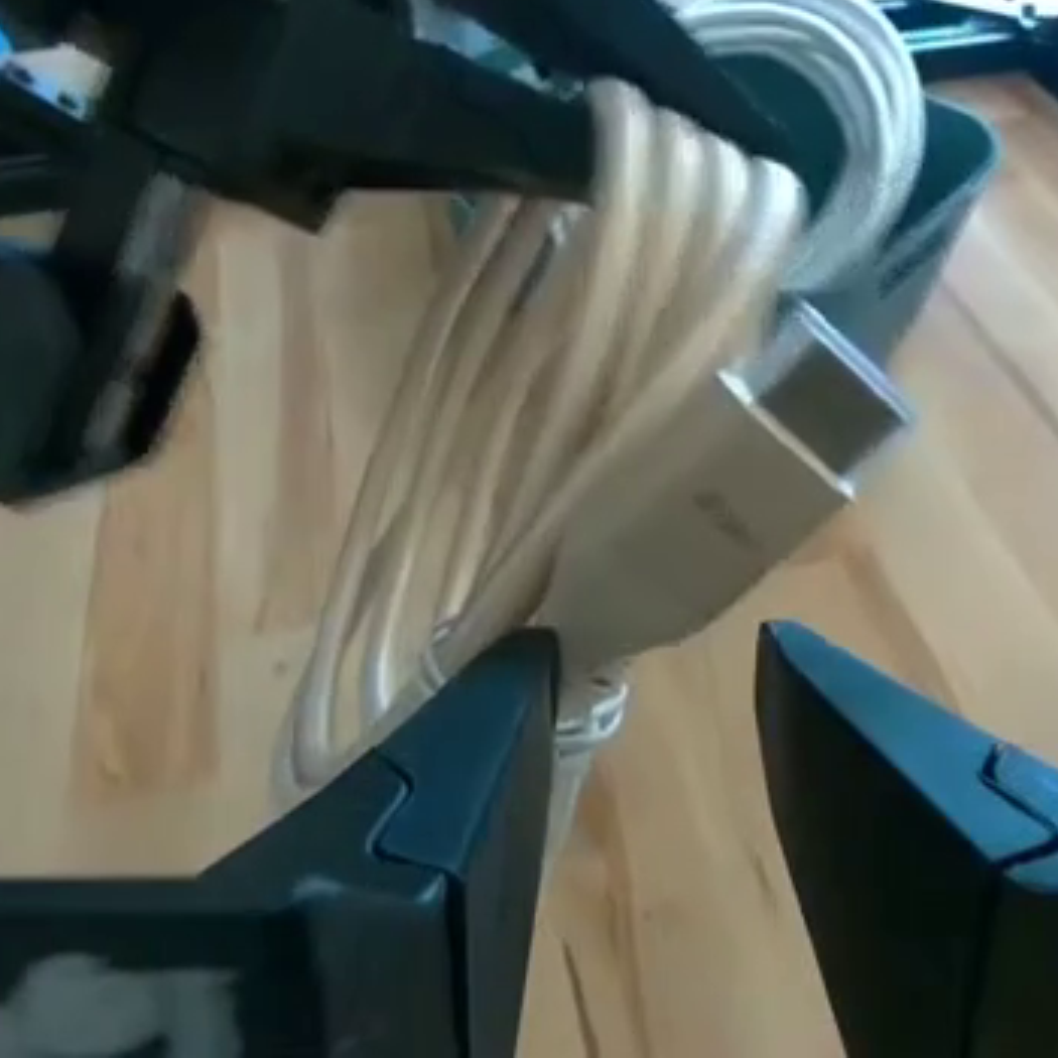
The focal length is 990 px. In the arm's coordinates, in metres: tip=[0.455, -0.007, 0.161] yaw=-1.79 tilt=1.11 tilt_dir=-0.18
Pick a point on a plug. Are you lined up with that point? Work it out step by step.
Plug: at (817, 409)
Going straight down, the gripper lands at: (675, 679)
Error right in the image: about 0.015 m
Error up in the image: about 0.008 m
Image right, in the arm's axes = (cos(yaw), sin(yaw)) = (cos(-1.79), sin(-1.79)) = (-0.217, -0.976)
Image up, in the arm's axes = (-sin(yaw), cos(yaw)) = (0.976, -0.217)
Move = error right * image right + error up * image up = 0.015 * (-0.217, -0.976) + 0.008 * (0.976, -0.217) = (0.005, -0.016) m
Target = tip + move = (0.455, -0.007) + (0.005, -0.016) = (0.460, -0.023) m
Distance to move = sqrt(0.005^2 + (-0.016)^2) = 0.017 m
Lined up (within 0.02 m)? 0.017 < 0.02, so yes
